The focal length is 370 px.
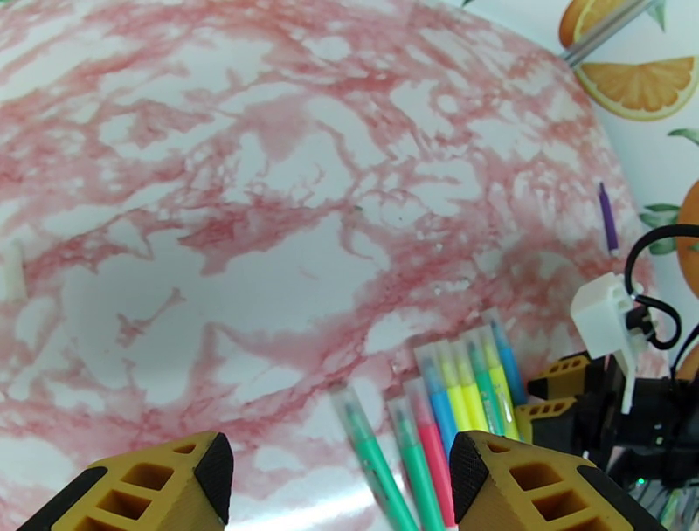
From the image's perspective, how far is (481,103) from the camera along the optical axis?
1.236 feet

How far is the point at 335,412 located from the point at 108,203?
0.664 ft

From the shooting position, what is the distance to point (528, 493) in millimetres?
56

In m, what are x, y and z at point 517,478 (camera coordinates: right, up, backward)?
(0.042, -0.049, -0.069)

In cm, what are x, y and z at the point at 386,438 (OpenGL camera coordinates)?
(3.1, -11.5, -23.4)

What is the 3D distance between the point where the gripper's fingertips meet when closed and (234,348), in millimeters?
141

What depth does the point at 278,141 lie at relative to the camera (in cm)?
26.2

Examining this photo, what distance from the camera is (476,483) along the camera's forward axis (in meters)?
0.073

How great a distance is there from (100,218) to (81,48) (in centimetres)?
18.2

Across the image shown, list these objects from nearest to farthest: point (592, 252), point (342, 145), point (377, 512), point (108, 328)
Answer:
point (108, 328), point (377, 512), point (342, 145), point (592, 252)

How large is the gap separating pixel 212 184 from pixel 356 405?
0.574ft

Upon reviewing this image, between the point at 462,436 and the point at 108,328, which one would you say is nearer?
the point at 462,436

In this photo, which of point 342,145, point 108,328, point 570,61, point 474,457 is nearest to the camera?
point 474,457

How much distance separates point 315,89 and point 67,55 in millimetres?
238

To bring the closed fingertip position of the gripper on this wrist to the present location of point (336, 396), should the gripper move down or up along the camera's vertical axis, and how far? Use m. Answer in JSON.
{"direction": "down", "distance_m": 0.032}

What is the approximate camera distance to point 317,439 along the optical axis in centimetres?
21.8

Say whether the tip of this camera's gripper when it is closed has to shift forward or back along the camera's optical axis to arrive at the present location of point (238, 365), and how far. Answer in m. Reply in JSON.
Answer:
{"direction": "forward", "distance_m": 0.122}

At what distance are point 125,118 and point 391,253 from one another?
0.743 feet

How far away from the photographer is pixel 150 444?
0.585 ft

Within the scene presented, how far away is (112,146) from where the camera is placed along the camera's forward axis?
212 millimetres

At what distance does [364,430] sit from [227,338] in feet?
0.344

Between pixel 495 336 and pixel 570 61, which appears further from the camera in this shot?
pixel 570 61

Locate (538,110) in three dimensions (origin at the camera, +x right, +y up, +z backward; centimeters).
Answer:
(28.3, 22.9, -43.7)

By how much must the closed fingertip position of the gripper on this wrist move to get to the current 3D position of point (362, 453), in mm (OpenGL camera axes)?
(11, -70, -129)

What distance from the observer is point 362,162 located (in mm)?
286

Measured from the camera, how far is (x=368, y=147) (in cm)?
29.2

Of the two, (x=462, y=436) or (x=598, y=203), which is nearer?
(x=462, y=436)
